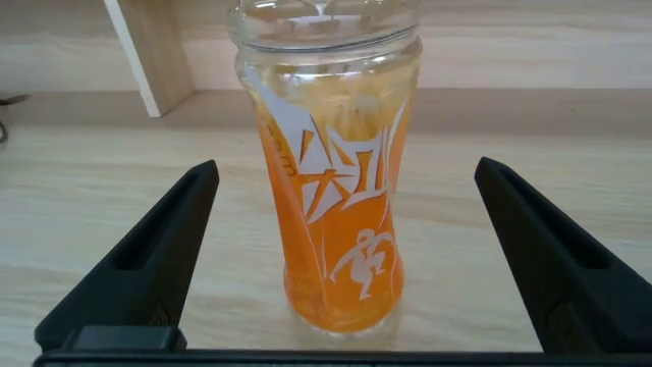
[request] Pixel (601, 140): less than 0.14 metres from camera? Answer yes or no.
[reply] no
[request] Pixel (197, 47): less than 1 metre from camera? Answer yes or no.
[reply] yes
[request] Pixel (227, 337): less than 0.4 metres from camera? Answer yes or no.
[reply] yes
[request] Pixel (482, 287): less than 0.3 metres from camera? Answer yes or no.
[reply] yes
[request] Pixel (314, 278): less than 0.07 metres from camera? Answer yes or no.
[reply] no
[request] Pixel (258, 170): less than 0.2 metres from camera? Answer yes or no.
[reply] no
